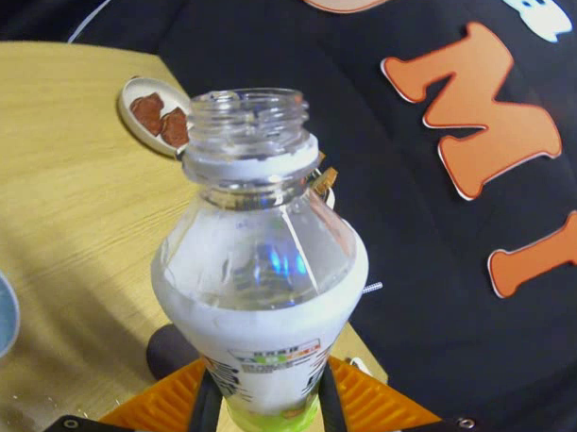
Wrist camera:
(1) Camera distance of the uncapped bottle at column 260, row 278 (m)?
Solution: Depth: 0.070 metres.
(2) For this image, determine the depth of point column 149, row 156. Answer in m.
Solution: That's 0.463 metres.
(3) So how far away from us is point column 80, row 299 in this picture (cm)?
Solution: Depth: 25.3 centimetres.
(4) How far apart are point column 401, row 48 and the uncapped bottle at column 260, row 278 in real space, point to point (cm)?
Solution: Best guess: 62.3 centimetres.
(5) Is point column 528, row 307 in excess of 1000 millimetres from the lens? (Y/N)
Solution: N.
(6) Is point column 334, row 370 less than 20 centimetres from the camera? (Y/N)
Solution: Y.
